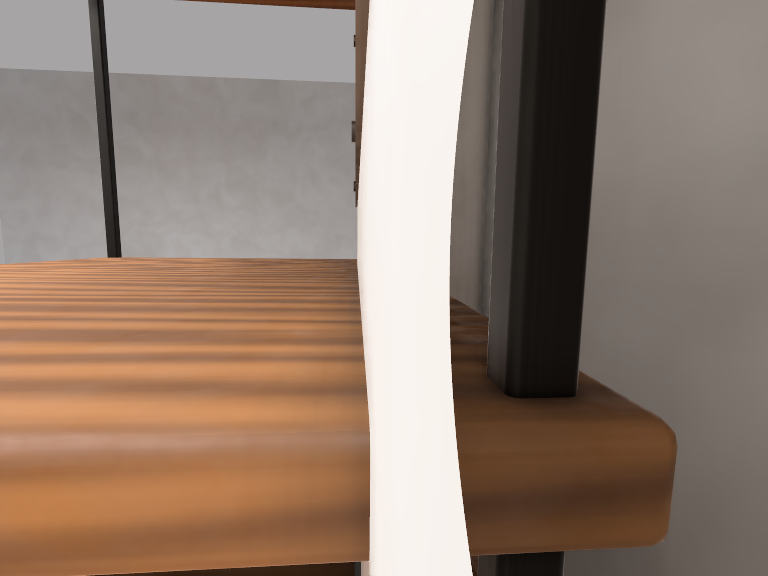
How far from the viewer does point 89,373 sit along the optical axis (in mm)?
173

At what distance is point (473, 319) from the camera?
0.993ft

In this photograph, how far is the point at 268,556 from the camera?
4.87 inches

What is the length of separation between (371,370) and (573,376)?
0.286 feet

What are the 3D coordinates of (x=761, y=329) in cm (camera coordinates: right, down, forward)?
(31.2, 3.4, 31.7)

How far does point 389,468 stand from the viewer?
54mm

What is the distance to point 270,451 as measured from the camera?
12.0cm

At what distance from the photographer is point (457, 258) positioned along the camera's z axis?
999 mm

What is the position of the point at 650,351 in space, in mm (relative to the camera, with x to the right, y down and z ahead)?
(303, 72, 436)

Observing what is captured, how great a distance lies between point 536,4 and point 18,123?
7.96 metres

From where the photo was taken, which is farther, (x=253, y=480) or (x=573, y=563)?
(x=573, y=563)

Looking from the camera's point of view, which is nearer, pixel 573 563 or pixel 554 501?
pixel 554 501

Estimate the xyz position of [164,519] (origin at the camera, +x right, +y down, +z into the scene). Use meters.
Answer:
(-0.068, 0.072, 0.119)

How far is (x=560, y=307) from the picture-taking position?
0.15m

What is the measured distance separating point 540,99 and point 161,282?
1.790 feet

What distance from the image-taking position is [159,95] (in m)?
5.65

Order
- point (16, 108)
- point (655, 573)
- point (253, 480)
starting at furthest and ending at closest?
point (16, 108) > point (655, 573) > point (253, 480)

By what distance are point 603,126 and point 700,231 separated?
0.22 m

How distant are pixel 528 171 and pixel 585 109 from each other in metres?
0.03

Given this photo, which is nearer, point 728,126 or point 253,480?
point 253,480

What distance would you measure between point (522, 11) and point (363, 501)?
0.18 meters

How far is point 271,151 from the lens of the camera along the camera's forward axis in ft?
19.24

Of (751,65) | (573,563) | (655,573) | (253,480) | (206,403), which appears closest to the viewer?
(253,480)
